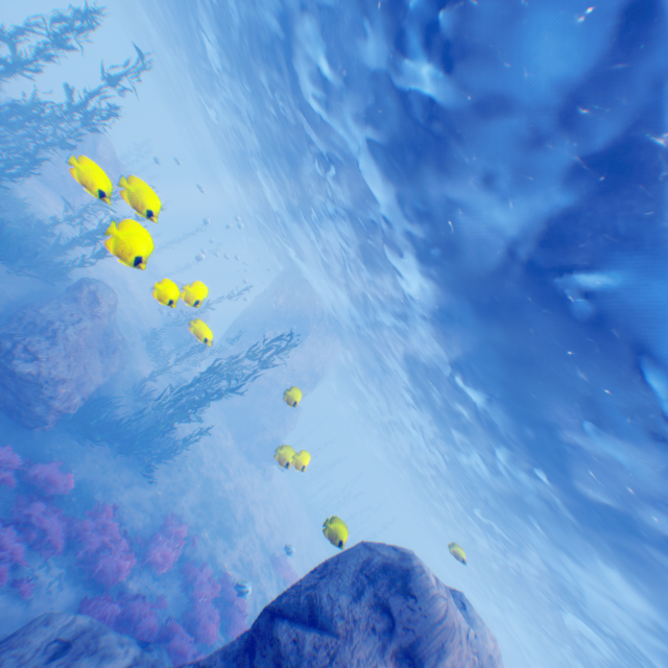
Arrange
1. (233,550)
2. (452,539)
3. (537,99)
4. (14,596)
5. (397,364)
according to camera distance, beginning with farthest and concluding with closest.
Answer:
(452,539) → (397,364) → (233,550) → (14,596) → (537,99)

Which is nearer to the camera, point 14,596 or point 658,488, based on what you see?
point 14,596

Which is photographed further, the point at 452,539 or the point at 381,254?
the point at 452,539

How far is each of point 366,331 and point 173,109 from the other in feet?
146

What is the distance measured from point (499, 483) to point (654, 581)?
712 cm

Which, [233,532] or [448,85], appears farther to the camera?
[233,532]

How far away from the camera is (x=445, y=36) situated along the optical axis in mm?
7152

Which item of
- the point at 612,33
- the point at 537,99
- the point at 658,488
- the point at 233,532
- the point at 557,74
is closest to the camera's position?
the point at 612,33

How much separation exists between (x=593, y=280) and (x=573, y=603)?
20447 mm

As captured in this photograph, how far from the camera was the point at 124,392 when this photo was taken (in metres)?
15.8

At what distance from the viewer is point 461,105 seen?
7707mm

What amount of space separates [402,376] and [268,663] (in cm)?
1806

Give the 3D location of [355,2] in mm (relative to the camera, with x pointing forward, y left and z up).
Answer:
(8758, -561, 8689)

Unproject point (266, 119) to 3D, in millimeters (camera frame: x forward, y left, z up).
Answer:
(18484, 3726, 11870)

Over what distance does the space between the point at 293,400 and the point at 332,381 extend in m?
49.0

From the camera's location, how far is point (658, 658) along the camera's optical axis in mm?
13477

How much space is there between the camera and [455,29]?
6891 mm

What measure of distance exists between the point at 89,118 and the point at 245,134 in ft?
40.1

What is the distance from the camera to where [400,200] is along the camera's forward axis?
11797 millimetres

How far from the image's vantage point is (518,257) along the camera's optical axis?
8.66 metres

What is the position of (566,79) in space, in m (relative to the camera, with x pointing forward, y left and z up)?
(5.73, -3.98, 4.36)

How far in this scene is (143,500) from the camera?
44.2 ft

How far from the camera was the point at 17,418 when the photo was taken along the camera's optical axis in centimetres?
1028
